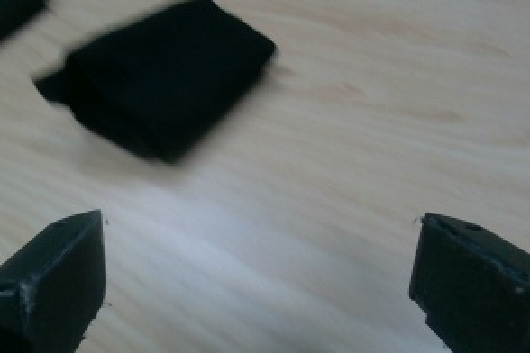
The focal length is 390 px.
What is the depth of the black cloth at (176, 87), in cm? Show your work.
Real size ≈ 6.1 cm
Endpoints: (120, 31), (212, 123)
Size in pixels = √((212 - 120)² + (123 - 31)²) = 130 px
Distance from the camera = focal length × real size / size in pixels = 390 × 6.1 / 130 = 18.3 cm
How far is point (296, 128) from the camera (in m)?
0.189
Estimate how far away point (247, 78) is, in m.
0.197
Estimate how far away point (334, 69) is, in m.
0.211
